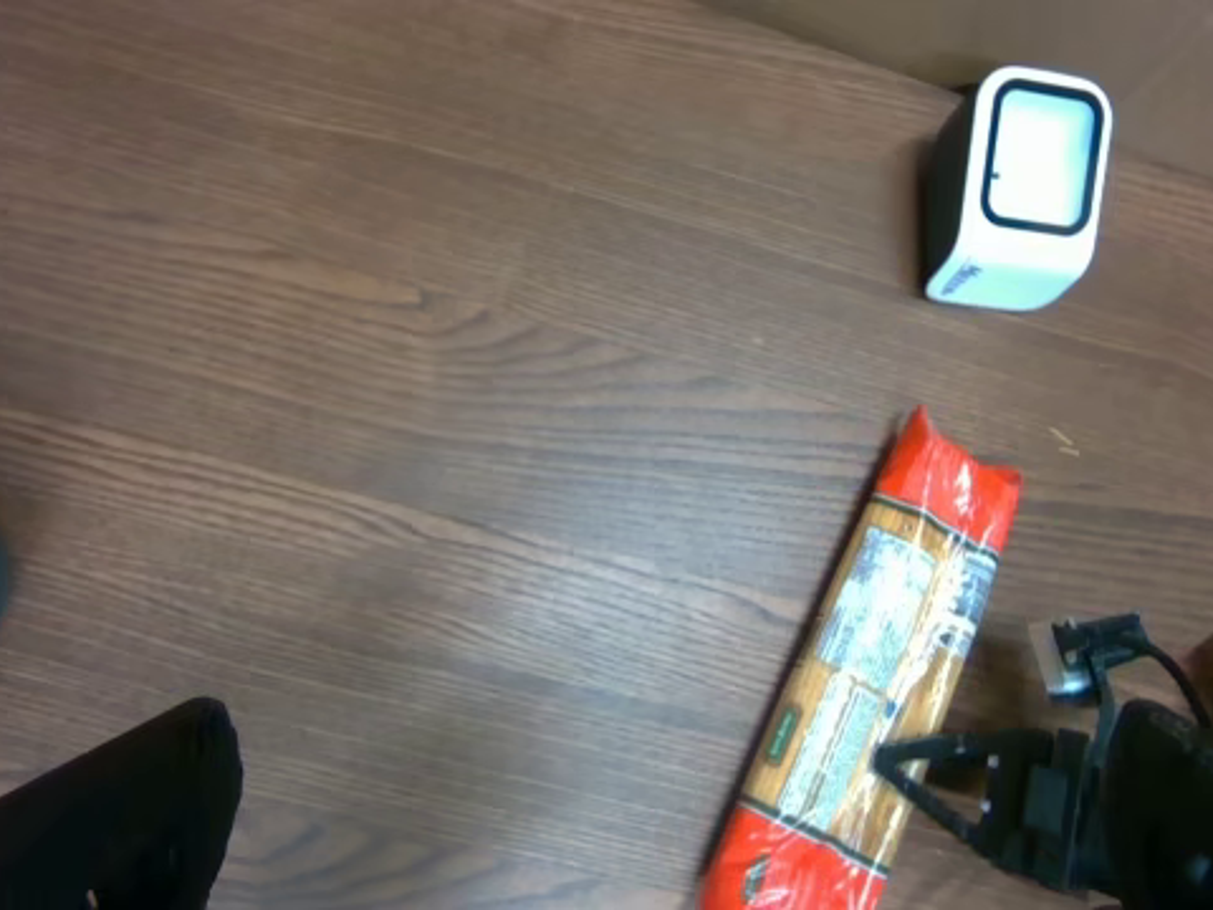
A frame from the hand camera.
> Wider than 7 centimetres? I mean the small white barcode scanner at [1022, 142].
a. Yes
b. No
a. Yes
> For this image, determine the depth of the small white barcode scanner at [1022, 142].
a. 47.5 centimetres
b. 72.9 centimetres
a. 47.5 centimetres
